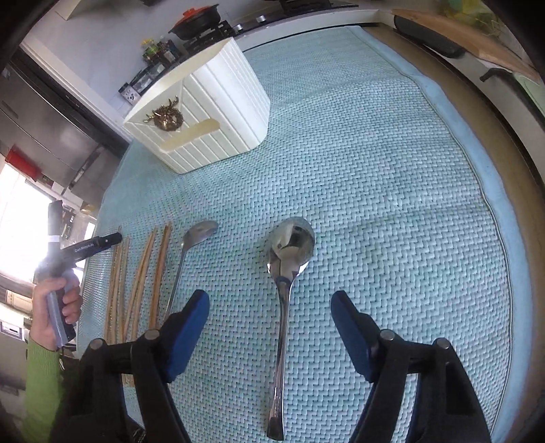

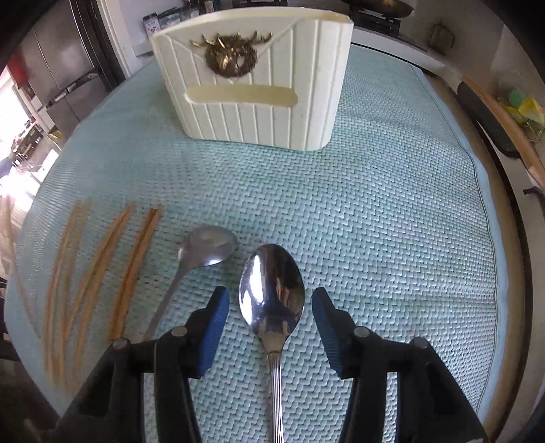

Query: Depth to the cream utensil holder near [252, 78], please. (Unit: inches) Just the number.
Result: 5
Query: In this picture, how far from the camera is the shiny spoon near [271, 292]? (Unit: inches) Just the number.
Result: 5
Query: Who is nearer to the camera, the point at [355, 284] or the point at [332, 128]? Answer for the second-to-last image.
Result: point at [355, 284]
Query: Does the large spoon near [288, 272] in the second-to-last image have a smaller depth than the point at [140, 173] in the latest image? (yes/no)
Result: yes
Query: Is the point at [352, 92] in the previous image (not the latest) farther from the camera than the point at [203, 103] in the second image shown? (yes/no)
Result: yes
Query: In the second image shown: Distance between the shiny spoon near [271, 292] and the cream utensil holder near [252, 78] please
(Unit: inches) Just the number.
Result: 6
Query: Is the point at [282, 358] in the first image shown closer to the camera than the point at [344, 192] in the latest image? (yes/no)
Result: yes
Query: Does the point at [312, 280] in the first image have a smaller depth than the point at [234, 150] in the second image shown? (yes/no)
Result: yes
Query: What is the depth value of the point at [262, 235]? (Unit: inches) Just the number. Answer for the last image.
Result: 6
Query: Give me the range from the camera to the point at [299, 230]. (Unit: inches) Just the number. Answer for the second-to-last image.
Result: 7
